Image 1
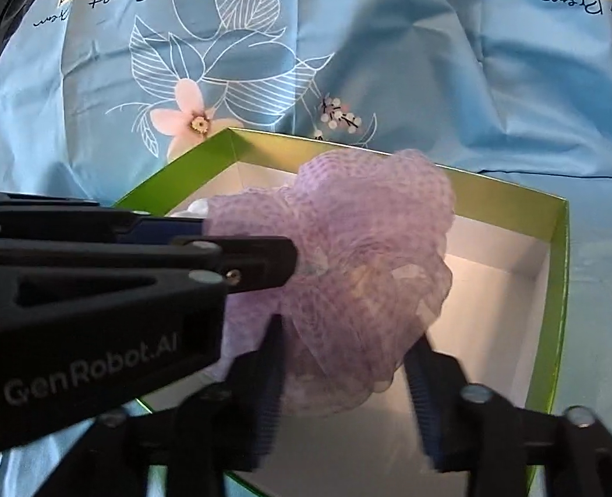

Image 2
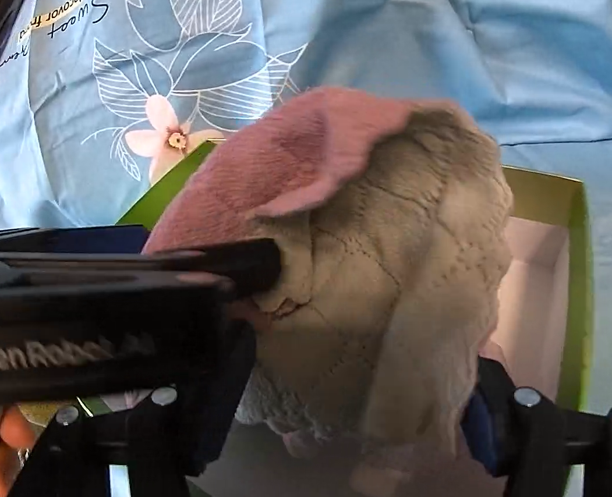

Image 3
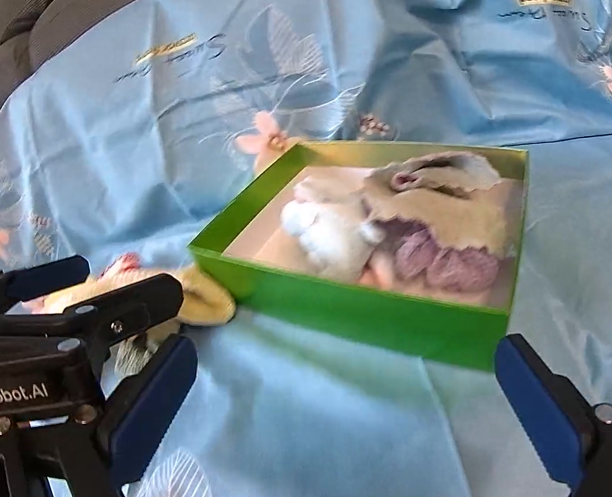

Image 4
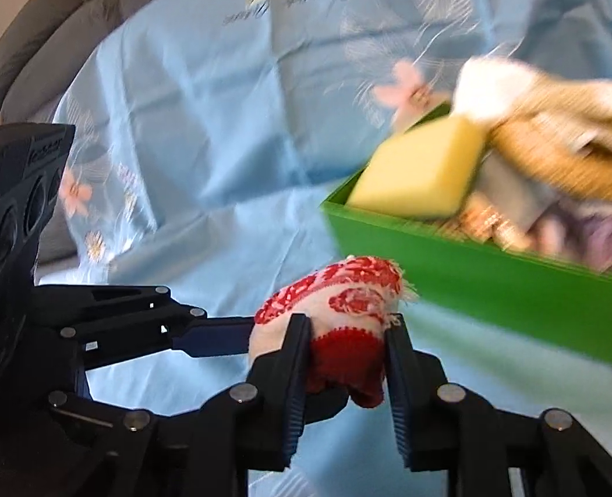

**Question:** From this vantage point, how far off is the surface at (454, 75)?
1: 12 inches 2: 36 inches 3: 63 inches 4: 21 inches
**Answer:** 1

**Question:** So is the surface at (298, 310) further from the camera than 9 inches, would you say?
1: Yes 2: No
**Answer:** 2

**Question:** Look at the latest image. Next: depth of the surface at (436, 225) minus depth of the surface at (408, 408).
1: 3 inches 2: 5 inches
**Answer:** 2

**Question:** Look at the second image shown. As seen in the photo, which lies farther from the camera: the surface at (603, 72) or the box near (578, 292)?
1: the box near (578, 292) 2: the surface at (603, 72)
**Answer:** 2

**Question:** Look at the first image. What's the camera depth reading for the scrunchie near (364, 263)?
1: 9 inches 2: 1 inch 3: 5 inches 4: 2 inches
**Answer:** 3

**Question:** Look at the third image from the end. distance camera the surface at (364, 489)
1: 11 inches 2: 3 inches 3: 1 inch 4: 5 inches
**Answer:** 4

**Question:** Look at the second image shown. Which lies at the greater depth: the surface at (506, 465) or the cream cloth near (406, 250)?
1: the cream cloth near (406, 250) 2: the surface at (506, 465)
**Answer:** 1

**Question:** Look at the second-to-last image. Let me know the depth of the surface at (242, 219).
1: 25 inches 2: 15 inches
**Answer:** 2

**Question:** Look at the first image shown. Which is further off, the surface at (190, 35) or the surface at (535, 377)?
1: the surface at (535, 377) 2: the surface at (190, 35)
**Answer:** 2

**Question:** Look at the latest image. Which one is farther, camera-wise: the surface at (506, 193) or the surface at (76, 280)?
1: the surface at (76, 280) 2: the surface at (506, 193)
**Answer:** 1

